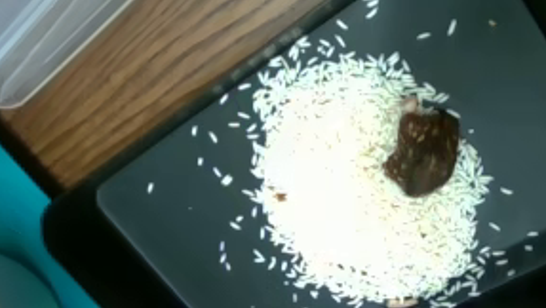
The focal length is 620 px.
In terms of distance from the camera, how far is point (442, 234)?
314 mm

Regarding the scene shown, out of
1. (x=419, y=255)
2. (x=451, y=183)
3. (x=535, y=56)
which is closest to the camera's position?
(x=535, y=56)

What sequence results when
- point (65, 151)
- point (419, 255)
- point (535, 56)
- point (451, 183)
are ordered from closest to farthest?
point (535, 56) → point (451, 183) → point (419, 255) → point (65, 151)

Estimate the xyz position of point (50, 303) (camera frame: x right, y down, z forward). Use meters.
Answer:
(-0.134, 0.091, 0.383)

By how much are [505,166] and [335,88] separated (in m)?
0.091

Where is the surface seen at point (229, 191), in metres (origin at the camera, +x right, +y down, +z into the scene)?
(-0.023, 0.020, 0.335)

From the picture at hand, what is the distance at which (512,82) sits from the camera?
0.906 feet

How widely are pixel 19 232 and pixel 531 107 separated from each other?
0.298 metres

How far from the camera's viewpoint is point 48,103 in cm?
34.4

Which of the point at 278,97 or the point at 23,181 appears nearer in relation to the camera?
the point at 278,97

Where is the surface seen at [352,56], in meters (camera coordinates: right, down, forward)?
(0.038, -0.046, 0.290)

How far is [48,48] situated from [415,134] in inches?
7.44

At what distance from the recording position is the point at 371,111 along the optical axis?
0.975ft

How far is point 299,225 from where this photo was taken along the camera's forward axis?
1.092 ft

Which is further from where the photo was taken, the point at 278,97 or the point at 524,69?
the point at 278,97

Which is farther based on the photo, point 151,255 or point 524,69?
point 151,255

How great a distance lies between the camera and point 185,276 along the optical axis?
0.366 metres

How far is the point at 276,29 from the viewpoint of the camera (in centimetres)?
29.7

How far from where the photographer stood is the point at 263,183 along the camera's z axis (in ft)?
1.077

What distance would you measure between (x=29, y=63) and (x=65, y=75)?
19 millimetres

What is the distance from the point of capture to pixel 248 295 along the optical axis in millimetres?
361

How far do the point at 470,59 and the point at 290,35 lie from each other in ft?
0.278

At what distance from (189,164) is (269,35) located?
0.276ft
